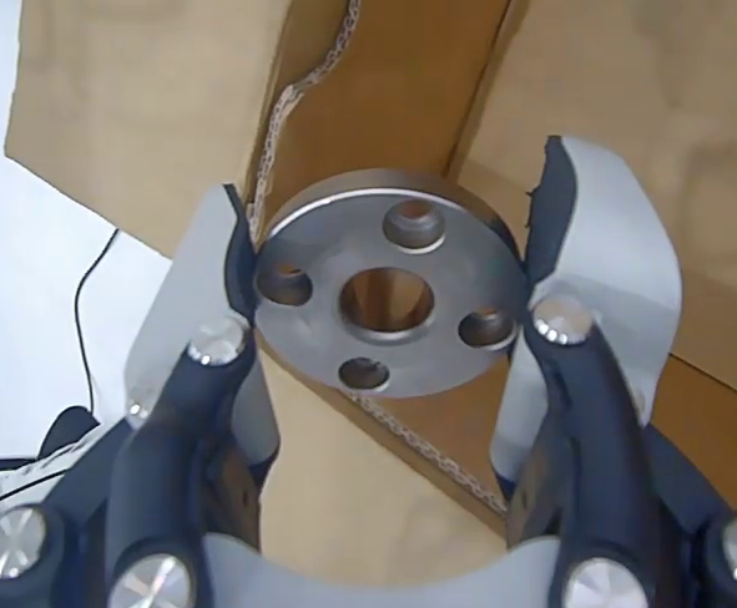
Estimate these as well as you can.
Tell me the distance from the camera to pixel column 15, row 338. -> approximately 1980 millimeters
I need to know which is nearer the camera, pixel column 382, row 342 or pixel column 551, row 435. -> pixel column 551, row 435
How big is the depth gap between pixel column 485, row 238 and pixel column 107, row 495? -> approximately 23 millimeters
Pixel column 491, row 505 — depth? -> approximately 190 millimeters
What is the true 3D distance from pixel column 551, row 435 to pixel column 491, row 505? -> approximately 119 millimeters
Depth reading at pixel column 55, row 405? -> approximately 1917 millimeters
What's the spatial distance between pixel column 485, row 238 and pixel column 107, row 495? -> approximately 68 millimeters
Pixel column 55, row 405 to pixel column 15, row 338, how far? -> approximately 272 millimeters
